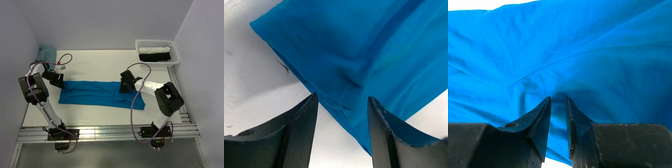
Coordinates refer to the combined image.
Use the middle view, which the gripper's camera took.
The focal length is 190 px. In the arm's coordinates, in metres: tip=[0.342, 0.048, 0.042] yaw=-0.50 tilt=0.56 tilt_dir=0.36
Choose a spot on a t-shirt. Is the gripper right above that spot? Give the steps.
T-shirt: at (389, 22)
Going straight down, the gripper lands at: (333, 86)
Offset right in the image ≈ 0.053 m
Offset up in the image ≈ 0.052 m
Image right, in the arm's axes = (cos(yaw), sin(yaw)) = (cos(-0.50), sin(-0.50)) = (0.878, -0.479)
Image up, in the arm's axes = (-sin(yaw), cos(yaw)) = (0.479, 0.878)
Move = offset right × image right + offset up × image up = 0.053 × (0.878, -0.479) + 0.052 × (0.479, 0.878) = (0.071, 0.020) m
Goal = tip + move = (0.342, 0.048) + (0.071, 0.020) = (0.413, 0.068) m
Length of the move = √(0.071² + 0.020²) = 0.074 m
Lined up (within 0.02 m)? 0.074 ≥ 0.02, so no
